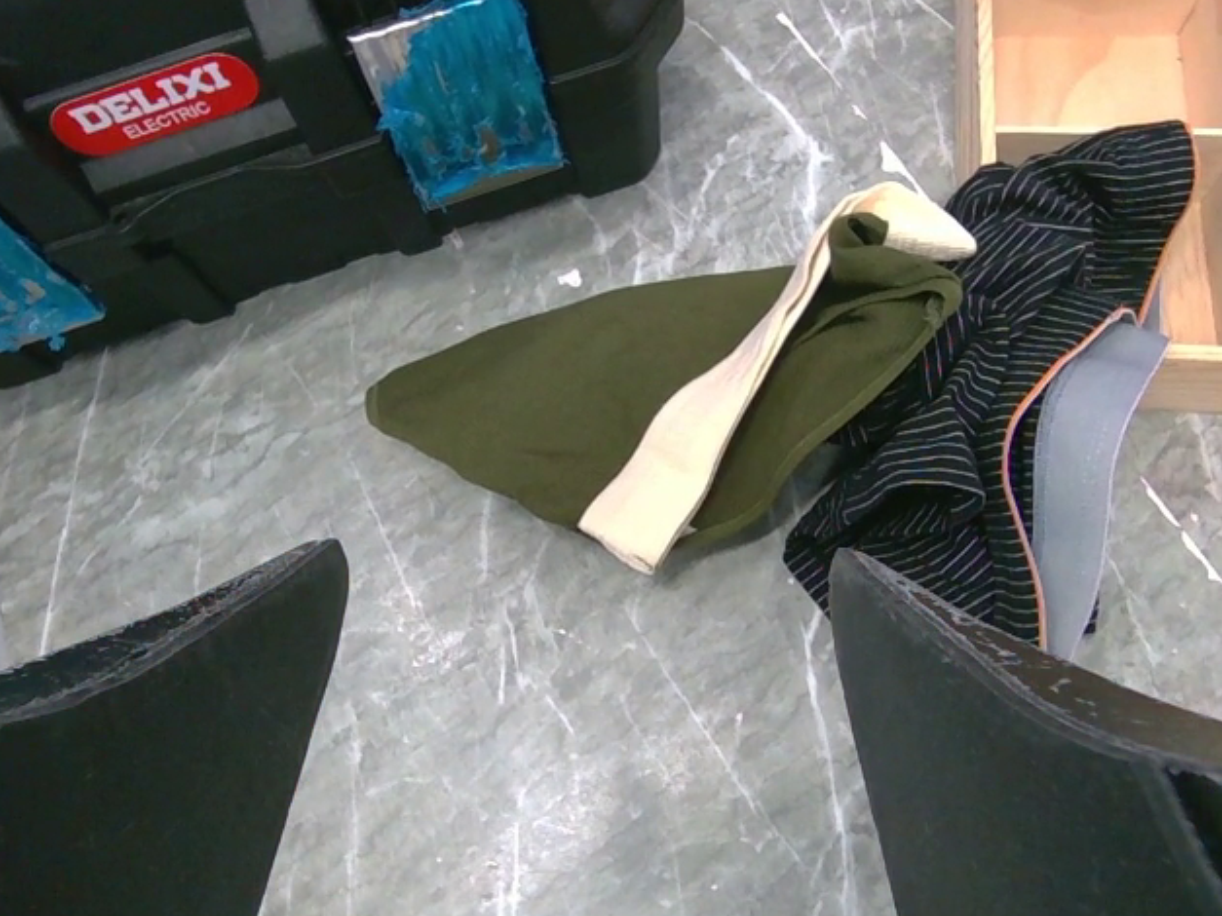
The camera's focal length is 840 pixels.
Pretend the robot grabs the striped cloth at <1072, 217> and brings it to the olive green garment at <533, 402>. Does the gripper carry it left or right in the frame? left
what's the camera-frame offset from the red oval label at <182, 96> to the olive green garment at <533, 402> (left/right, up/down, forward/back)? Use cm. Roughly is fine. 13 to the right, 11 down, 7 forward
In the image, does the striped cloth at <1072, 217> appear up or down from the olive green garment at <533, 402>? up
